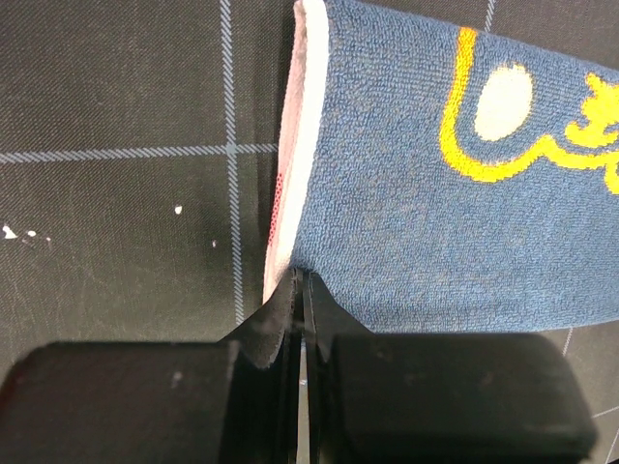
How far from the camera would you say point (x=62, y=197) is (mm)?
117 mm
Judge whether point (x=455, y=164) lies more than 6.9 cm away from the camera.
yes
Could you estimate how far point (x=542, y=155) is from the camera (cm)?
18.1 cm
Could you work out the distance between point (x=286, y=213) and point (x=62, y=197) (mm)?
72 mm
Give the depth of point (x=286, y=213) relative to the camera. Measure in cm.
13.9 cm
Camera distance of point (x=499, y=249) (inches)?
7.6 in
